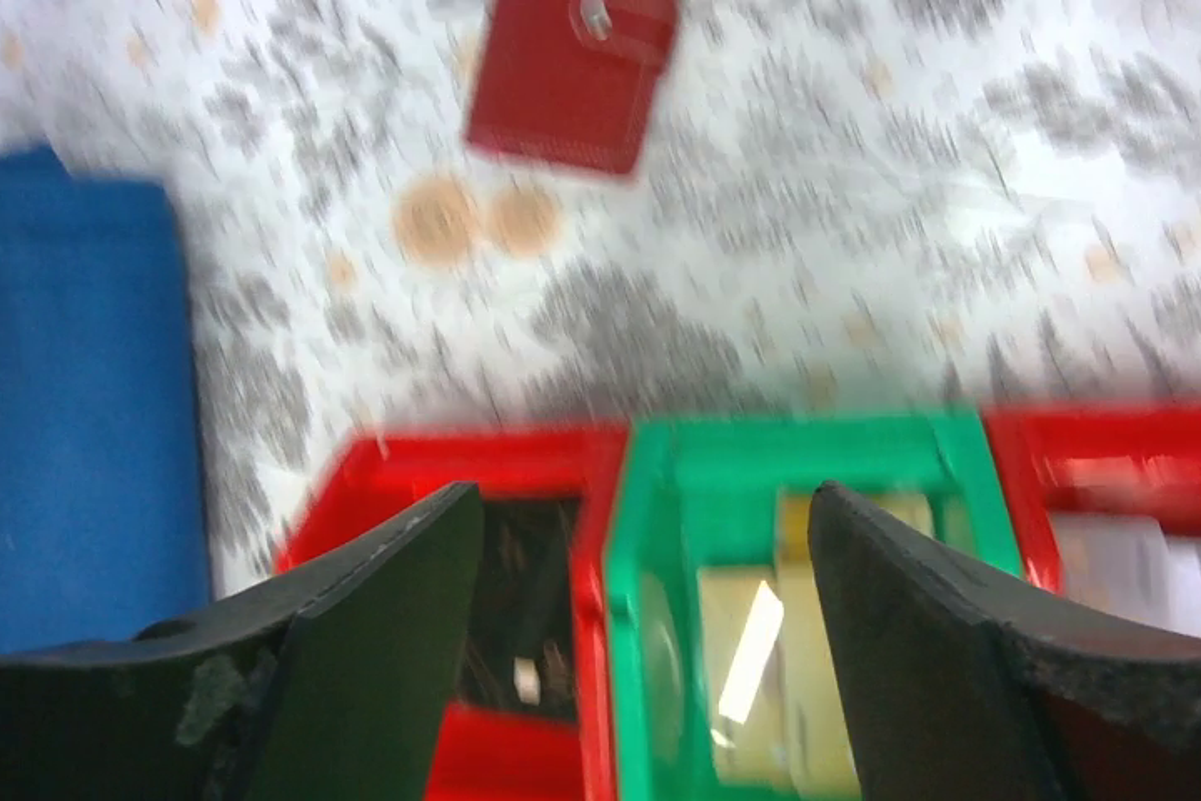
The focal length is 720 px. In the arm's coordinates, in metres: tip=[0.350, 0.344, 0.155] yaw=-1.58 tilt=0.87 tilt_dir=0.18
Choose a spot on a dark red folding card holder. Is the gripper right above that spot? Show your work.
Dark red folding card holder: at (577, 54)
Going straight down, the gripper lands at: (712, 452)
Error right in the picture ~ -0.052 m
Error up in the picture ~ 0.151 m
Picture right, in the arm's axes = (cos(yaw), sin(yaw)) = (cos(-1.58), sin(-1.58)) = (-0.009, -1.000)
Picture up, in the arm's axes = (-sin(yaw), cos(yaw)) = (1.000, -0.009)
Move = error right * picture right + error up * picture up = -0.052 * (-0.009, -1.000) + 0.151 * (1.000, -0.009) = (0.151, 0.051) m
Goal = tip + move = (0.350, 0.344) + (0.151, 0.051) = (0.501, 0.395) m
Distance to move = sqrt(0.151**2 + 0.051**2) = 0.159 m
Lined up (within 0.02 m)? 0.159 >= 0.02, so no
